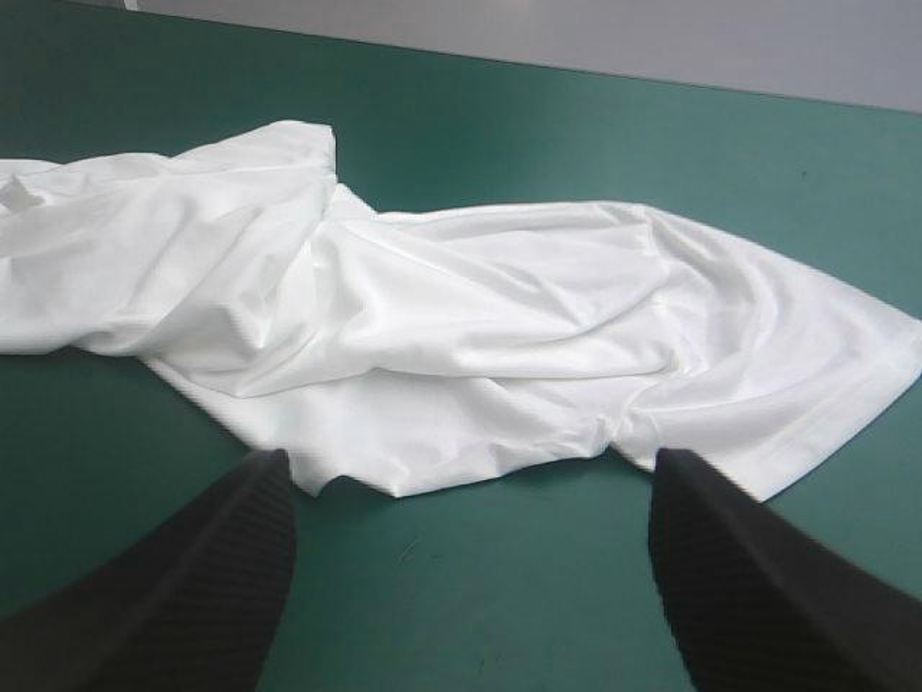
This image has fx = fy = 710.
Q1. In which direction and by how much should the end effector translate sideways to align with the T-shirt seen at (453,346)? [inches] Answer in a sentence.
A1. The lateral shift required before the jaws line up with the T-shirt is 0.2 inches to the left.

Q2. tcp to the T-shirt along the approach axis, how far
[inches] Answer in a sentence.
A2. Along where the gripper points, the separation between its tips and the T-shirt is 9.6 inches.

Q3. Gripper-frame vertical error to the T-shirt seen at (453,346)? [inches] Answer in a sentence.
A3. The up/down offset of the T-shirt seen at (453,346) from the tool axis, in the gripper's frame, is 3.0 inches down.

